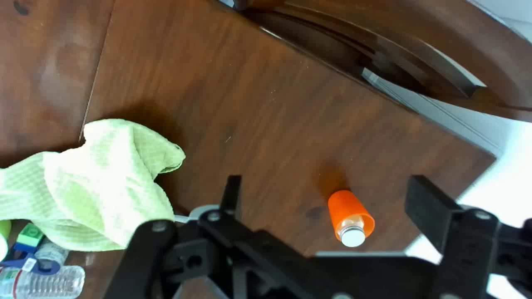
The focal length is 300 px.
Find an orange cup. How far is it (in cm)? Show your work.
Position in the image: (348, 209)
Opposite edges: (329, 197), (364, 240)
Size in the image = √((364 - 329)² + (240 - 197)²) = 55 px
Real size ≈ 10.9 cm
Distance = focal length × real size / size in the image = 300 × 10.9 / 55 = 59.5 cm
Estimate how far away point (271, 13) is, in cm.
47.6
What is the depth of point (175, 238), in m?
0.11
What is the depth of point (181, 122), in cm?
50.8
